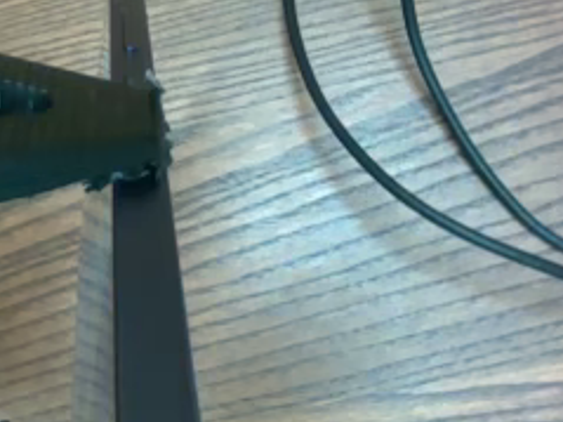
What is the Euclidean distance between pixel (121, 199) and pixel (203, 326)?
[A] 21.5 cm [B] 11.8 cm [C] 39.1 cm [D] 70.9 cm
[A] 21.5 cm
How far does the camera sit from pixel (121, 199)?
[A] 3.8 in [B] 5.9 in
[A] 3.8 in
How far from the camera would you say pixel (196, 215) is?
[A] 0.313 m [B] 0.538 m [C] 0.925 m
[A] 0.313 m
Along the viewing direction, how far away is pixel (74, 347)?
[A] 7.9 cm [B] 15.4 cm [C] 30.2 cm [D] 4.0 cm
[C] 30.2 cm
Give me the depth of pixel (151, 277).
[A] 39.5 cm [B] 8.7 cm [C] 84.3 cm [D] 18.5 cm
[B] 8.7 cm
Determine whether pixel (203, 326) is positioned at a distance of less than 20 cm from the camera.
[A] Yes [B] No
[B] No
